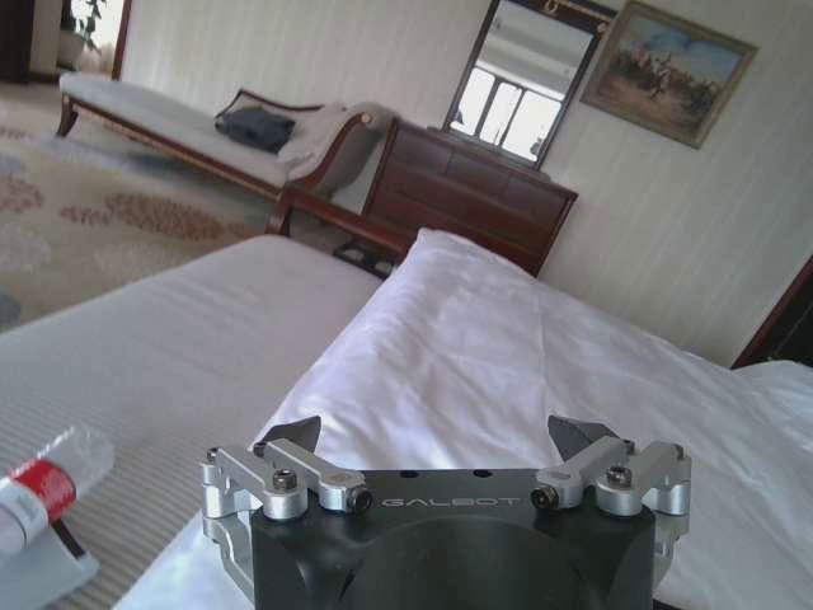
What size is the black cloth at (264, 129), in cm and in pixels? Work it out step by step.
Actual span ≈ 41.9 cm
Edge pixels: (222, 114), (289, 139)
Span in the image = √((289 − 222)² + (139 − 114)²) = 72 px
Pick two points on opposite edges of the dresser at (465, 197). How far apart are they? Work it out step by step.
Actual span ≈ 113.0 cm
Edge pixels: (378, 168), (559, 228)
Span in the image = √((559 − 378)² + (228 − 168)²) = 191 px
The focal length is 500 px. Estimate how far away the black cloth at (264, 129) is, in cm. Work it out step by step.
Distance from the camera = focal length × actual span / span in the image = 500 × 41.9 / 72 = 291.0 cm
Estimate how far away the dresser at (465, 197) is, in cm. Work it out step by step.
Distance from the camera = focal length × actual span / span in the image = 500 × 113.0 / 191 = 295.8 cm
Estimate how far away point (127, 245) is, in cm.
210.0
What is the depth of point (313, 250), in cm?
158.9
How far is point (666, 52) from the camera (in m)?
2.964
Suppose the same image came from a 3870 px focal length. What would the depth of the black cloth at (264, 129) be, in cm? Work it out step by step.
Distance from the camera = focal length × actual span / span in the image = 3870 × 41.9 / 72 = 2252.1 cm
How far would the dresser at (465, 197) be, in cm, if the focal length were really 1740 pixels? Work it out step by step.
Distance from the camera = focal length × actual span / span in the image = 1740 × 113.0 / 191 = 1029.4 cm
